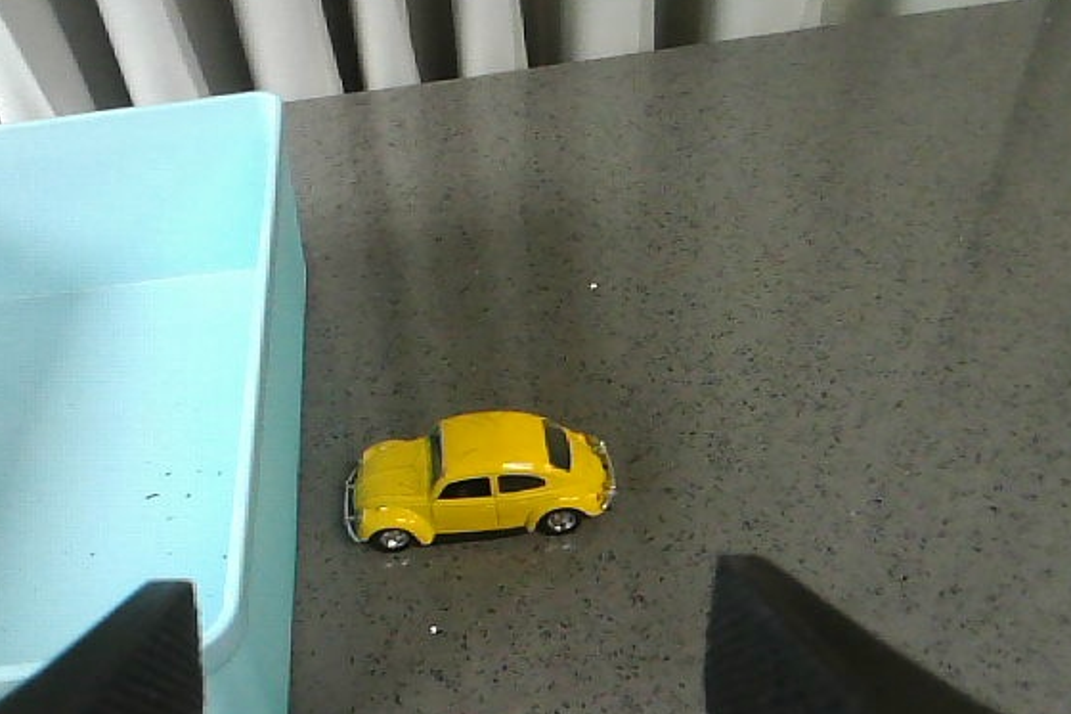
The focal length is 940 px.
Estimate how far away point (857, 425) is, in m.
0.41
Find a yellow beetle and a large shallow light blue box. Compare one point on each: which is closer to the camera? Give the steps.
Yellow beetle: at (488, 469), depth ≈ 36.6 cm
Large shallow light blue box: at (85, 282), depth ≈ 52.7 cm
Compare the depths: 36.6 < 52.7
Closer to the camera: yellow beetle
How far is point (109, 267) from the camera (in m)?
0.52
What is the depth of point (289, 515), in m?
0.37
